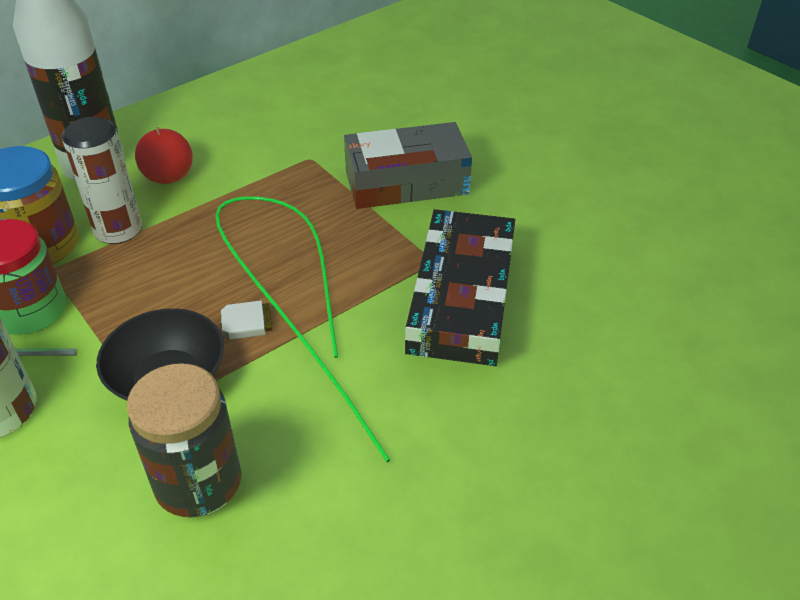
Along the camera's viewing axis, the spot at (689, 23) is one hundred thirteen inches out.
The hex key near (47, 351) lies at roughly thirty-two inches from the camera.
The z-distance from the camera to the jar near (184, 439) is twenty-four inches.
